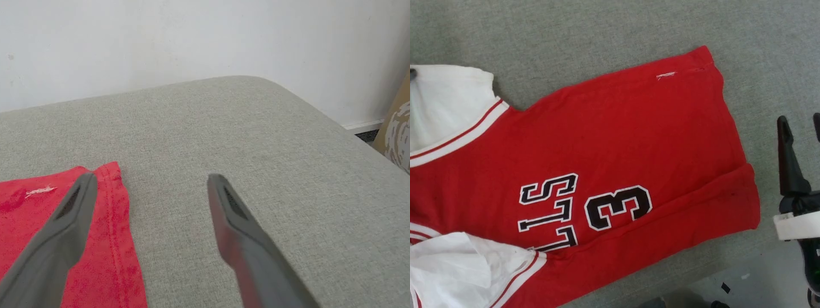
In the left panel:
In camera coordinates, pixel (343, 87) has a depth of 0.756m.
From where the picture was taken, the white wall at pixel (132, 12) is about 0.477m away.
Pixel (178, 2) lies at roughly 0.495m from the camera.
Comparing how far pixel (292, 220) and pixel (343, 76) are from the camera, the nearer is pixel (292, 220).
